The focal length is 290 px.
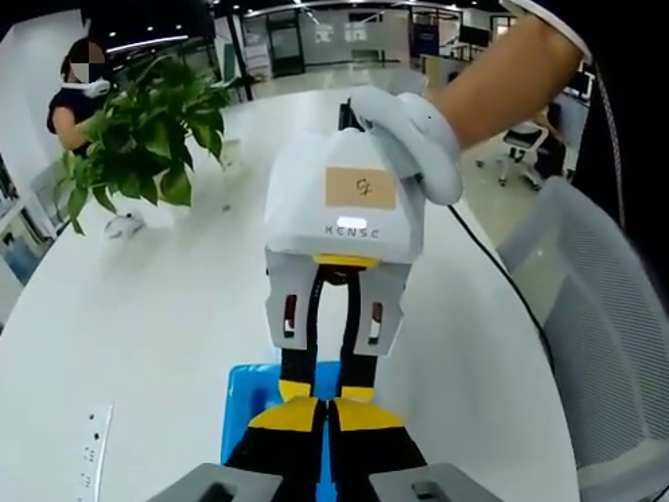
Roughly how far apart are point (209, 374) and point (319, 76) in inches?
241.14

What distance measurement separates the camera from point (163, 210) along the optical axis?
0.522 m

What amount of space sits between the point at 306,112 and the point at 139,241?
0.842 m

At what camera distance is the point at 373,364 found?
0.167 metres

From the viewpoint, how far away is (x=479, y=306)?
1.121 feet

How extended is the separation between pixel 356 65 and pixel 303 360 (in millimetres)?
6473

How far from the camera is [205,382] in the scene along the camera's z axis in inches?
11.40

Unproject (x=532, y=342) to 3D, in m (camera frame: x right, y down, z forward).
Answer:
(0.258, 0.112, 0.289)

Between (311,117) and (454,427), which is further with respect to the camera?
(311,117)

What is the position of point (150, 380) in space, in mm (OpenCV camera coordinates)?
(-243, 166, 288)

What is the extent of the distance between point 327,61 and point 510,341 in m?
6.422

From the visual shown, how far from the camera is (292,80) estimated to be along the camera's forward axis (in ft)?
16.824

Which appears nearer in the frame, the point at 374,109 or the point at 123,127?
the point at 374,109

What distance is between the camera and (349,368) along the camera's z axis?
0.166 m

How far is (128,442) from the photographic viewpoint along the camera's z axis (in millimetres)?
219

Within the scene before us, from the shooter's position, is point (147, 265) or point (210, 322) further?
point (147, 265)

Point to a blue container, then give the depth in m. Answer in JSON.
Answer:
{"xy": [240, 411], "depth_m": 0.236}

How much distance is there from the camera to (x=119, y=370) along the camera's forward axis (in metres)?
0.295
